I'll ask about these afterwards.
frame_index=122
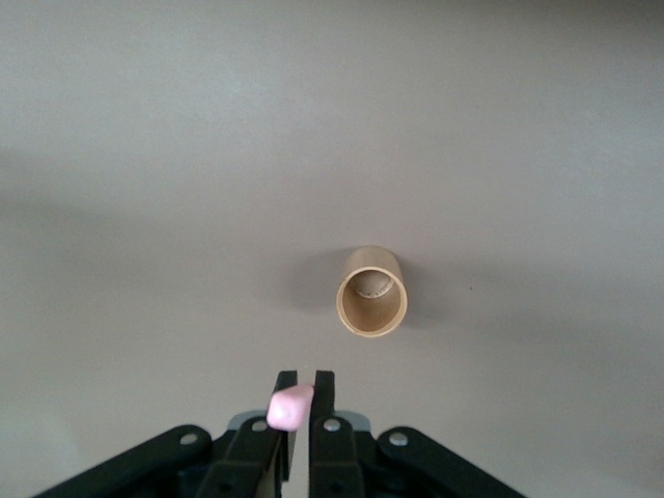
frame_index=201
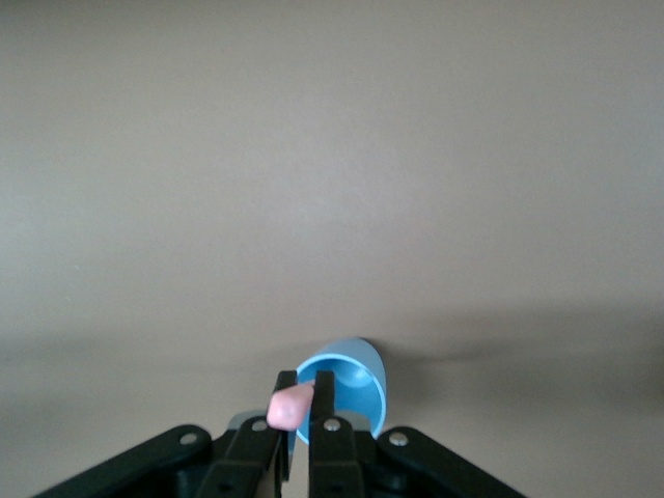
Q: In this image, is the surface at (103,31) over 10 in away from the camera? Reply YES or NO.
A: YES
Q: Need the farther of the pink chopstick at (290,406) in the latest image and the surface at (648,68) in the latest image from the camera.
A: Comparing the pink chopstick at (290,406) in the latest image with the surface at (648,68) in the latest image, the object at greater depth is the surface at (648,68) in the latest image.
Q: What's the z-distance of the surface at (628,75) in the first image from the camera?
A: The distance from the camera to the surface at (628,75) in the first image is 19.1 in.
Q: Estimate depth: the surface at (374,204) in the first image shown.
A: The depth of the surface at (374,204) in the first image shown is 21.6 in.
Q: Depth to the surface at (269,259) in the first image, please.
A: From the look of it, the surface at (269,259) in the first image is 22.8 in from the camera.
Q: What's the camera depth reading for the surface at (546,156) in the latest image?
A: Seen from the camera, the surface at (546,156) in the latest image lies at a depth of 14.4 in.
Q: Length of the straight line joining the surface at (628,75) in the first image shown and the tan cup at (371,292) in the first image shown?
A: In the real scene, the surface at (628,75) in the first image shown and the tan cup at (371,292) in the first image shown are separated by 16.4 in, point to point.
